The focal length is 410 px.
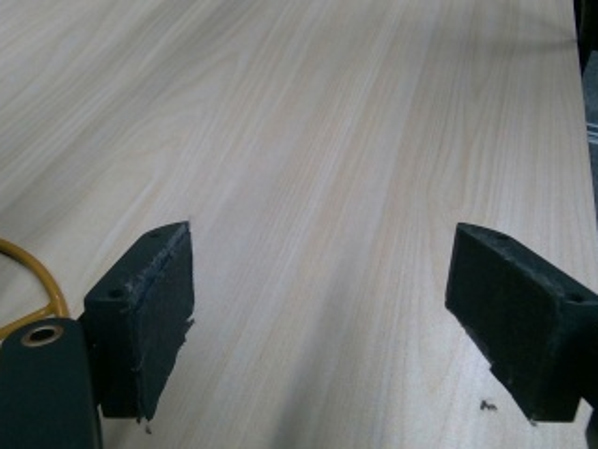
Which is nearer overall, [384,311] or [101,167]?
[384,311]

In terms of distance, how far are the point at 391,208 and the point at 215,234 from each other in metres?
0.09

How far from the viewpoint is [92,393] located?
55 mm

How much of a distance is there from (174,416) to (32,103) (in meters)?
0.22

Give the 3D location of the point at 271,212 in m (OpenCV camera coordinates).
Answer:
(-0.014, -0.006, 0.209)

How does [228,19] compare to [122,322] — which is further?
[228,19]

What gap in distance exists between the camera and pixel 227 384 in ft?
0.52

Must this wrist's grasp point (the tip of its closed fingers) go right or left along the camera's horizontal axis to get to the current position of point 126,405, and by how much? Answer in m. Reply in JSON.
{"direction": "left", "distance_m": 0.038}

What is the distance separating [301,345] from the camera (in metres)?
0.17

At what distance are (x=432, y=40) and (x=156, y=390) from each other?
0.32 meters

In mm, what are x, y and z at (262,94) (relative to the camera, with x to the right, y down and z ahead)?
(-24, -85, 266)

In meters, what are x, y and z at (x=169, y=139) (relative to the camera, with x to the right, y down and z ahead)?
(-0.078, -0.051, 0.239)

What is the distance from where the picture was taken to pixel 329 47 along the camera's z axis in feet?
0.98

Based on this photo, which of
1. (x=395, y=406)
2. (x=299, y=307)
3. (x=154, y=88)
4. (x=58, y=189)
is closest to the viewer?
(x=395, y=406)

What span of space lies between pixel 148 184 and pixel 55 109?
0.317 feet

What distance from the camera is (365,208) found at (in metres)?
0.21

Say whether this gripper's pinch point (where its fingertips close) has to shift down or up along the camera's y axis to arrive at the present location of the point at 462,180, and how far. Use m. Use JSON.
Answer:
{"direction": "up", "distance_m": 0.032}

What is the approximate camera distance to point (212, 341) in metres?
0.17

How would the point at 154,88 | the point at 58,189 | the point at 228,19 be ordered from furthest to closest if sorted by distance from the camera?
the point at 228,19, the point at 154,88, the point at 58,189

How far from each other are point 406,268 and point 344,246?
0.100ft

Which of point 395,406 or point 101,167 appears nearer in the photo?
point 395,406

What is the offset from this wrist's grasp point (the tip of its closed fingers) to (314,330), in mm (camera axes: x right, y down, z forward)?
(1, 37, 59)

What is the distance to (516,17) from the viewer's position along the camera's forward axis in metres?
0.33

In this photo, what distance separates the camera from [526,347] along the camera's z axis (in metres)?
0.08

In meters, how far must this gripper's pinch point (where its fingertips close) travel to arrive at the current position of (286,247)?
0.08

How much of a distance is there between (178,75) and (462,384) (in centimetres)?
25.0

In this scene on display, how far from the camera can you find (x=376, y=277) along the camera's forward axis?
188 mm
